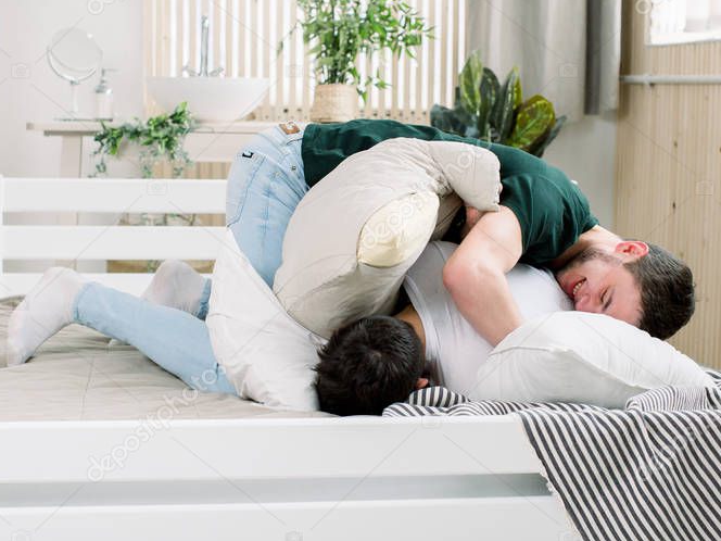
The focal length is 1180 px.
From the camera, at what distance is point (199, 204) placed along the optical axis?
3.06 meters

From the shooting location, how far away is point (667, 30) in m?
4.00

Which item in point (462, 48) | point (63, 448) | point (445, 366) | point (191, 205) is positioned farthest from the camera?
point (462, 48)

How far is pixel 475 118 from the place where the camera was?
3.99 meters

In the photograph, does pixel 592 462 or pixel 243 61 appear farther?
pixel 243 61

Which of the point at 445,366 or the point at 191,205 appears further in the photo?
the point at 191,205

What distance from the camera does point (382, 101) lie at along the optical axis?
449 centimetres

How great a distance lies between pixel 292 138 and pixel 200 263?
6.66 feet

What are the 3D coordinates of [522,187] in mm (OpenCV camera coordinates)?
(250, -128, 1810)

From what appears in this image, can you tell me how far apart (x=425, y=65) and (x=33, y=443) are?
10.7 feet

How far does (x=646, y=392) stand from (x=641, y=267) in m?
0.27

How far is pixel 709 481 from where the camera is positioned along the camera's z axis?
1.48m

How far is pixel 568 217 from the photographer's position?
186cm

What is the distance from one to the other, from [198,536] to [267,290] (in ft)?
1.30

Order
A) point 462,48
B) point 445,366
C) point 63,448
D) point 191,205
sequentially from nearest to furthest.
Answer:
1. point 63,448
2. point 445,366
3. point 191,205
4. point 462,48

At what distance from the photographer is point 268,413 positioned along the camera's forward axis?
64.0 inches

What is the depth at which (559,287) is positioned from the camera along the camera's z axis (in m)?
1.88

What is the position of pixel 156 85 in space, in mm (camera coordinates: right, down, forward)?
(-655, -596, 3783)

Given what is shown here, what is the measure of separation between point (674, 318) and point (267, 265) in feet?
2.07

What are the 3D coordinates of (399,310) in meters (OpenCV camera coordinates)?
(0.06, 0.06, 1.79)

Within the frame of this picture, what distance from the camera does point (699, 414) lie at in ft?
4.93

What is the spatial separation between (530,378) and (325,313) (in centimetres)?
30

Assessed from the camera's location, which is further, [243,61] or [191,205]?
[243,61]
